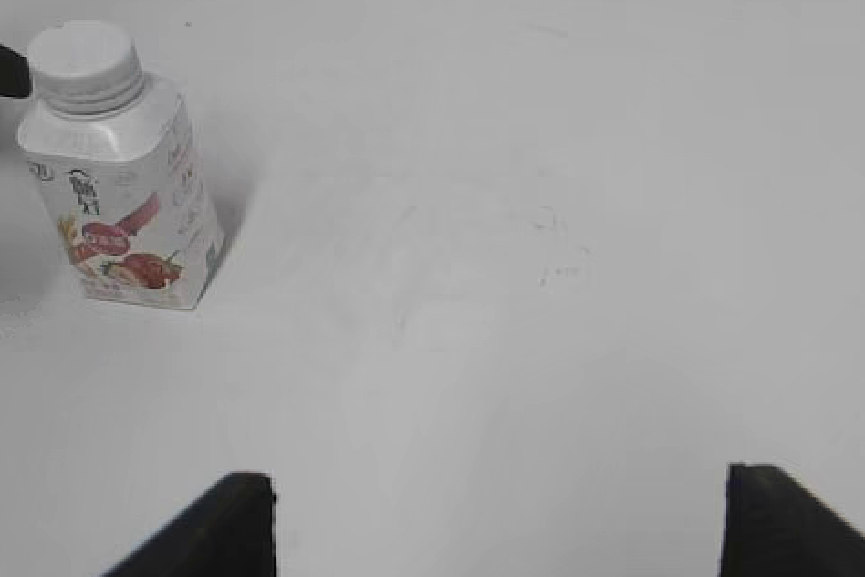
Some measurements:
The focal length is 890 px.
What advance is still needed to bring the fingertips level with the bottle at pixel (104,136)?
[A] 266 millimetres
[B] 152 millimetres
A
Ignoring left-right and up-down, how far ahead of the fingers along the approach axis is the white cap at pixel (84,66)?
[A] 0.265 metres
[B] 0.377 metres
A
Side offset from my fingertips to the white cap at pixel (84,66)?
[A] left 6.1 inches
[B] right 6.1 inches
A
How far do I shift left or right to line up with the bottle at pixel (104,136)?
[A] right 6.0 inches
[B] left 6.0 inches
B
